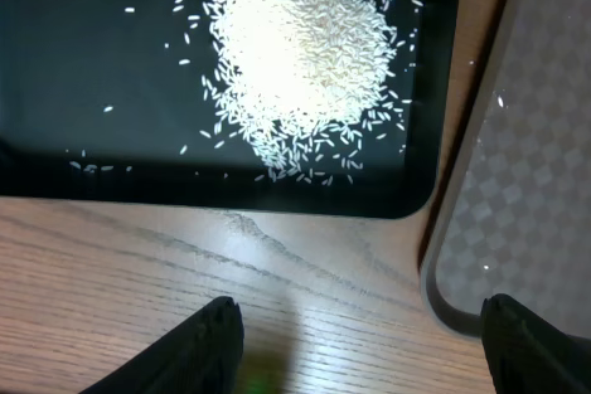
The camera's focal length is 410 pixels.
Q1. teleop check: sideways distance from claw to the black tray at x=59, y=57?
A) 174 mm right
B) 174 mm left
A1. B

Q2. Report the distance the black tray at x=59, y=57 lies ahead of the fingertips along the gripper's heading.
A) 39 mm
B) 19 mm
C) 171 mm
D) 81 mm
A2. C

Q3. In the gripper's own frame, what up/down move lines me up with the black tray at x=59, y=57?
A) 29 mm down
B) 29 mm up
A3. B

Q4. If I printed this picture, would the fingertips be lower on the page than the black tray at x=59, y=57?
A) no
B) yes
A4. B

